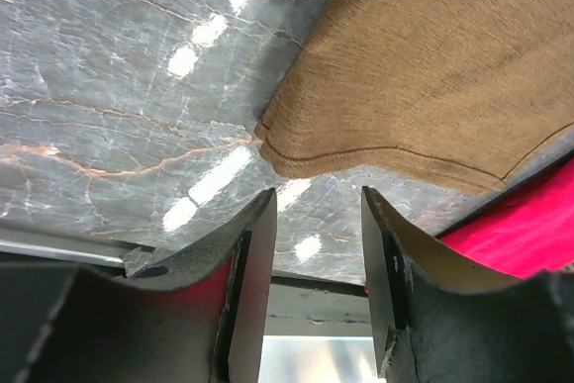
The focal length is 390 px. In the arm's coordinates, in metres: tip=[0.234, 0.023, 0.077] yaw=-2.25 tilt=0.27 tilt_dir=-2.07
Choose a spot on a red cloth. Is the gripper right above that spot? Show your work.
Red cloth: at (559, 217)
Spot straight below the gripper: (294, 125)
Error right in the picture ≈ 0.241 m
Error up in the picture ≈ -0.184 m
Picture right, in the arm's axes = (cos(yaw), sin(yaw)) = (cos(-2.25), sin(-2.25)) = (-0.628, -0.778)
Picture up, in the arm's axes = (-sin(yaw), cos(yaw)) = (0.778, -0.628)
Move = error right * picture right + error up * picture up = 0.241 * (-0.628, -0.778) + (-0.184) * (0.778, -0.628) = (-0.294, -0.072) m
Goal = tip + move = (0.234, 0.023) + (-0.294, -0.072) = (-0.060, -0.049) m
Length of the move = sqrt((-0.294)^2 + (-0.072)^2) = 0.303 m
Lined up (within 0.02 m)? 0.303 >= 0.02, so no
